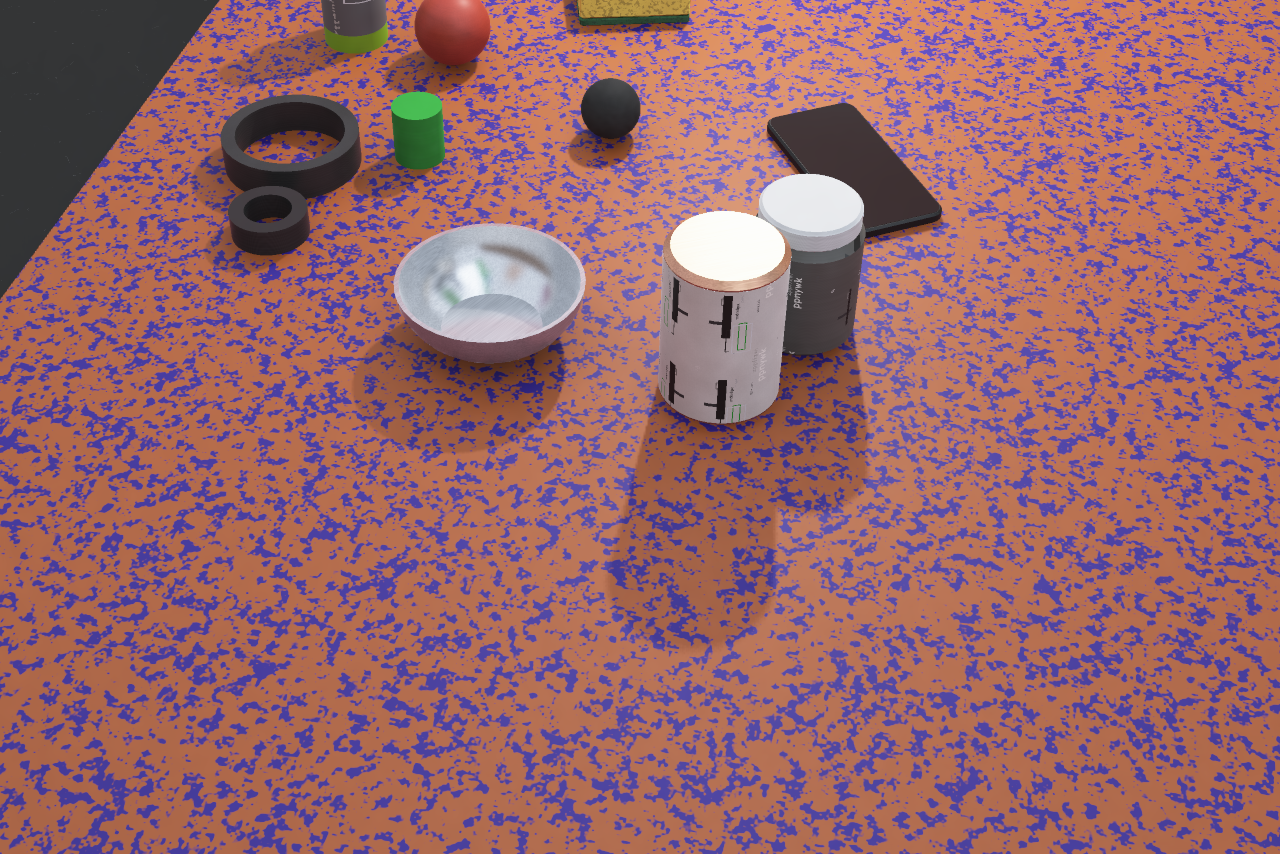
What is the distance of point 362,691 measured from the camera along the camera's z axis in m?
0.96

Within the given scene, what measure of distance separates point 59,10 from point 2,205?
1.864 ft

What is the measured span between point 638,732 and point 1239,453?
0.42 metres

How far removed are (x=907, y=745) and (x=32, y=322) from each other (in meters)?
0.61

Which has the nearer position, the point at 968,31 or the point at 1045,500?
the point at 1045,500

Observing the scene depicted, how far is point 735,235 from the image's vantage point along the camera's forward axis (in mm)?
1067

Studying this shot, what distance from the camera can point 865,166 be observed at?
1298mm

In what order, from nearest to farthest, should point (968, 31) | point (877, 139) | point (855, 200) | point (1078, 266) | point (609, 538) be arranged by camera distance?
point (609, 538) < point (855, 200) < point (1078, 266) < point (877, 139) < point (968, 31)

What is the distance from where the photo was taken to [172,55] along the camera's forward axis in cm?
309.0

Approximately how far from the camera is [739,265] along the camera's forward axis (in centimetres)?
104.7

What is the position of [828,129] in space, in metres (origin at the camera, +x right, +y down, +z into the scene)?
(0.136, -0.214, 1.331)

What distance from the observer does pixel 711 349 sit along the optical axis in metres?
1.07

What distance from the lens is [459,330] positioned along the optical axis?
1.16m

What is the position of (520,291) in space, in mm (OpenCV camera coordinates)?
(-77, -87, 1190)

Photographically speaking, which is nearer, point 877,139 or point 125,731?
point 125,731

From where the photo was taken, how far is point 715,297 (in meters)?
1.04

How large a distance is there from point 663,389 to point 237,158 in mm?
361
